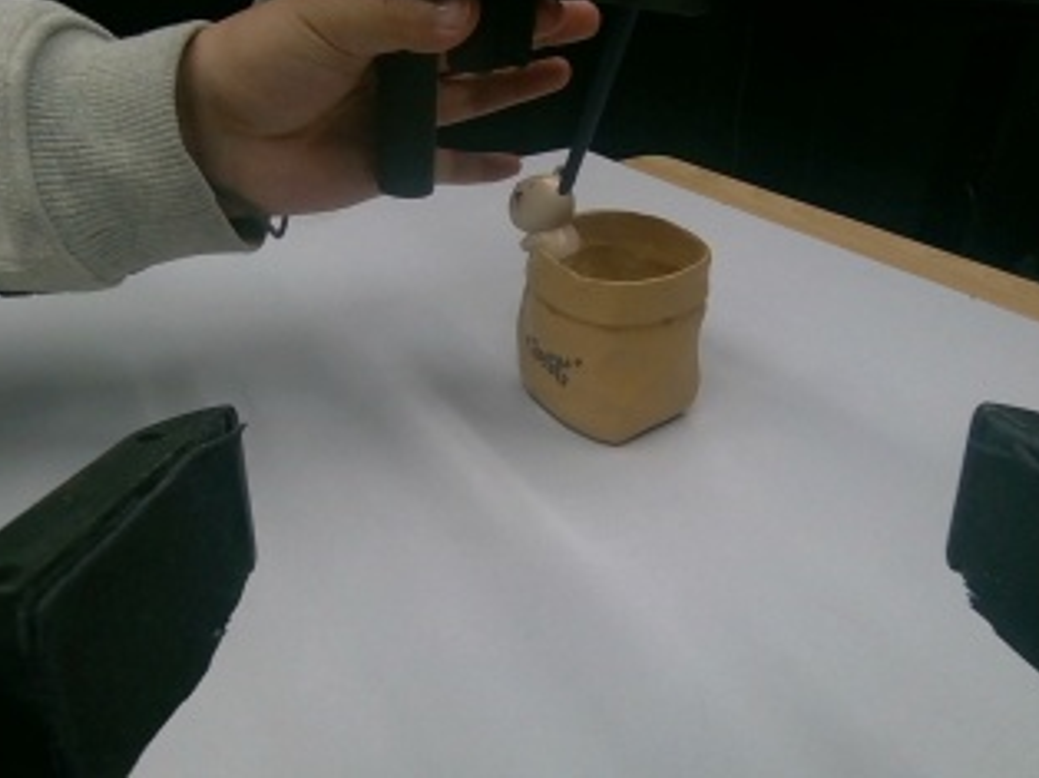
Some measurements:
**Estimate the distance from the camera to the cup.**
27.1 cm or so.

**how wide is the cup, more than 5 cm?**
yes

